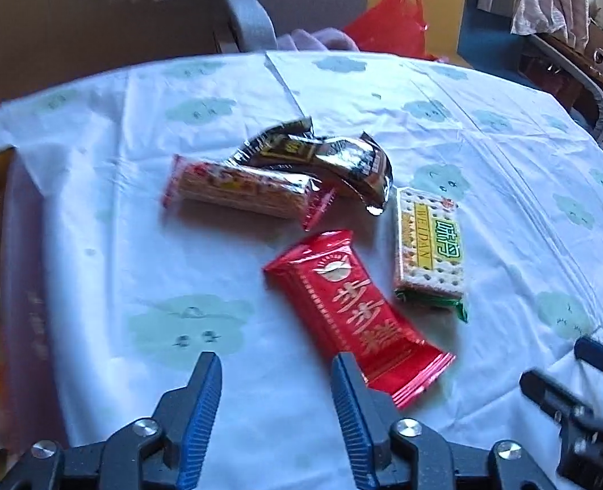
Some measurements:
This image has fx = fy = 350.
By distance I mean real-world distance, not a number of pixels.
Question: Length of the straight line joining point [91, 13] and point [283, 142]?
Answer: roughly 1220 millimeters

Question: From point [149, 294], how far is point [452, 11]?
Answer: Roughly 1275 millimeters in a straight line.

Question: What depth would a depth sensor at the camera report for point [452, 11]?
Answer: Somewhere near 923 millimeters.

